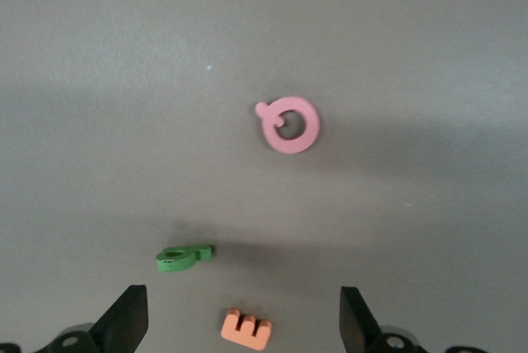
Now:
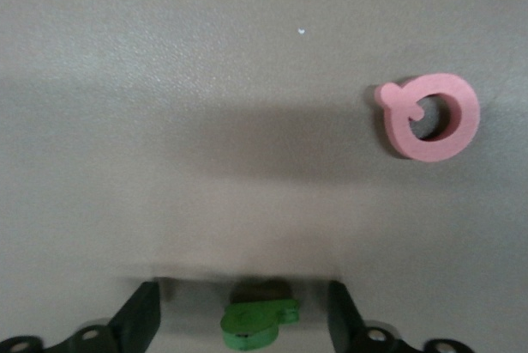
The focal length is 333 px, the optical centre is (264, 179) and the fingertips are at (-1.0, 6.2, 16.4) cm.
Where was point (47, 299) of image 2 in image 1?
[46, 241]
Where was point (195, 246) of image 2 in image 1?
[144, 206]
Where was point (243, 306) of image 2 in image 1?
[174, 247]
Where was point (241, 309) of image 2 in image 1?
[173, 249]
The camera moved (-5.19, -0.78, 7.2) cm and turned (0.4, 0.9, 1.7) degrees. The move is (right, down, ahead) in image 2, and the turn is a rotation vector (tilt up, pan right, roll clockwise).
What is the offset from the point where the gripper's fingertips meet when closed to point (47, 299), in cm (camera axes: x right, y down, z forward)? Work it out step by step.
Match in image 1: (46, 241)
Lens distortion: small
Corrected for the turn = (46, 241) rotated by (-0.4, -0.9, -1.7) degrees = (40, 251)
Shift in y = 251 - 299 = -48 px
Pixels from centre = 251 - 179 = 72 px
Depth = (focal length * move down - pixels from centre * move ahead) / shift = (333 * (-0.78) - 72 * 7.2) / (-48) = (-259.74 - 518.4) / (-48) = -778.14 / (-48) = 16.2 cm
Right of the camera ~ -10.7 cm
Down from the camera ~ 5.9 cm
From the fingertips = (right, down, depth) - fingertips = (-10.7, 5.9, 16.2) - (-1.0, 6.2, 16.4) = (-9.7, -0.3, -0.2) cm
Between the fingers? no
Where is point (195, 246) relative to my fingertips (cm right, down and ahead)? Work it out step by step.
Match in image 1: (144, 206)
Lens distortion: small
Corrected for the turn = (144, 206) rotated by (-0.4, -0.9, -1.7) degrees = (139, 212)
Shift in x = 139 - 195 = -56 px
Pixels from centre = 139 - 264 = -125 px
Depth = (focal length * move right - pixels from centre * move ahead) / shift = (333 * (-5.19) - (-125) * 7.2) / (-56) = (-1728.27 - (-900)) / (-56) = -828.27 / (-56) = 14.8 cm
Right of the camera = (x - centre x) * depth / focal length = (195 - 264) * 14.8 / 333 = -3.1 cm
Down from the camera = (y - centre y) * depth / focal length = (246 - 179) * 14.8 / 333 = 3.0 cm
From the fingertips = (right, down, depth) - fingertips = (-3.1, 3.0, 14.8) - (-1.0, 6.2, 16.4) = (-2.1, -3.2, -1.6) cm
Between the fingers? no
